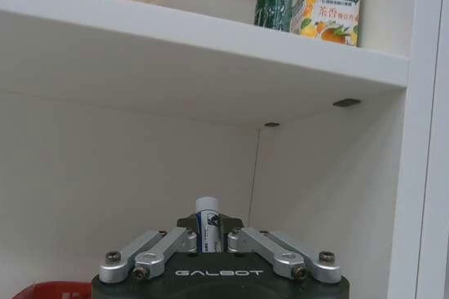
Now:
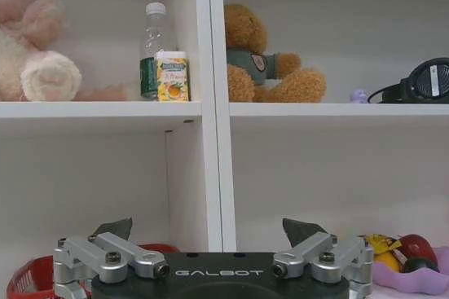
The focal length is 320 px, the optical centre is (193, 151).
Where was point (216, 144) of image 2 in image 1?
[426, 153]
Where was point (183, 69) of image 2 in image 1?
[356, 4]
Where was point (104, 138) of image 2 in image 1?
[171, 120]
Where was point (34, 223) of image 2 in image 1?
[48, 227]
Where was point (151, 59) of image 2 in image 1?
out of view
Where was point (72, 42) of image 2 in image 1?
out of view
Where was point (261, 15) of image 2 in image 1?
out of view
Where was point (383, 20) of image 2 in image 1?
out of view
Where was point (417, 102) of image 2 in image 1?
out of view
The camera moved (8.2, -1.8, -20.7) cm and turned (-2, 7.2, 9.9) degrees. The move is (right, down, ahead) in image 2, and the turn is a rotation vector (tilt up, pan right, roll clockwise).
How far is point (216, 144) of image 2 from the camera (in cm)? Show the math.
Same point in image 1: (426, 153)
Lens distortion: small
With the camera's turn undone = (426, 153) rotated by (2, -7.2, -9.9) degrees = (366, 108)
Parallax in x = 366 - 216 = 150 px
Pixels from centre = 366 - 193 = 173 px
Depth = (focal length · move right - pixels from centre · move ahead) / parallax = (320 · 8.2 - 173 · (-20.7)) / 150 = (2624 - (-3581.1)) / 150 = 6205.1 / 150 = 41.4 cm
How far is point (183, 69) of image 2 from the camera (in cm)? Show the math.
Same point in image 1: (356, 4)
Lens distortion: small
With the camera's turn undone = (356, 4) rotated by (2, -7.2, -9.9) degrees = (284, -24)
Parallax in x = 284 - 183 = 101 px
Pixels from centre = 284 - 193 = 91 px
Depth = (focal length · move right - pixels from centre · move ahead) / parallax = (320 · 8.2 - 91 · (-20.7)) / 101 = (2624 - (-1883.7)) / 101 = 4507.7 / 101 = 44.6 cm
